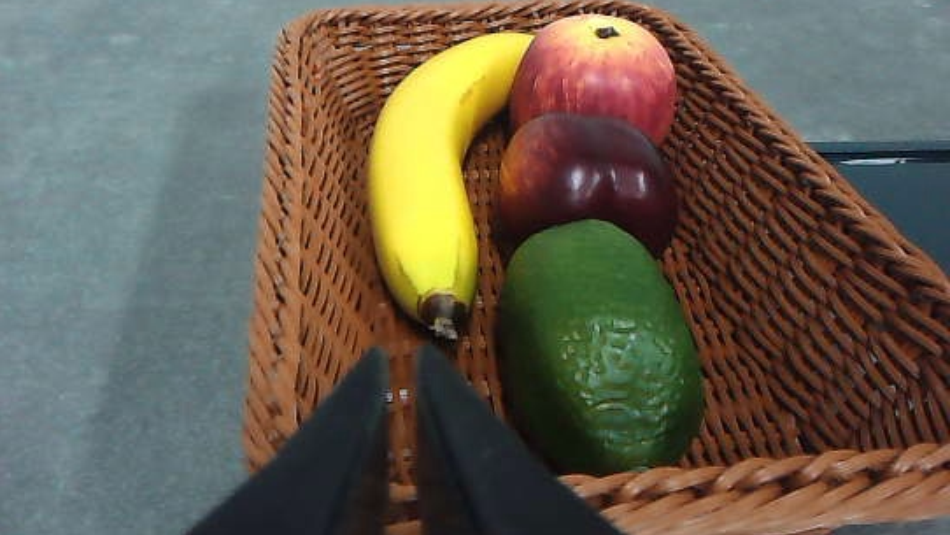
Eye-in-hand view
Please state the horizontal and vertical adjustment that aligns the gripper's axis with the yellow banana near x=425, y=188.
Right 7 millimetres / down 32 millimetres
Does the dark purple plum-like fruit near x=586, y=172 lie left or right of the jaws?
Right
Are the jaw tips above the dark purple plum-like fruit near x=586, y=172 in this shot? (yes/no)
No
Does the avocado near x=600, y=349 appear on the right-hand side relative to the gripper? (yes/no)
Yes
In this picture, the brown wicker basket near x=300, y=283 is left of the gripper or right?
Left
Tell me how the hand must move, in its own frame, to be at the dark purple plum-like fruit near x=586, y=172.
Right 62 millimetres / down 23 millimetres / forward 150 millimetres
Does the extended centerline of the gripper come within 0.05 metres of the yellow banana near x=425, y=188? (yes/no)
Yes
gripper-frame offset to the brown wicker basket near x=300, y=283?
Left 31 millimetres / down 39 millimetres / forward 102 millimetres
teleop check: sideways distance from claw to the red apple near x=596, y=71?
Right 76 millimetres
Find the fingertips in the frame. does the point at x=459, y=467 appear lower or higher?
Lower
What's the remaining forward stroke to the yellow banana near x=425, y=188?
160 millimetres
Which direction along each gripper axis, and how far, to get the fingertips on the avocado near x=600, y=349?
Right 52 millimetres / down 47 millimetres / forward 80 millimetres
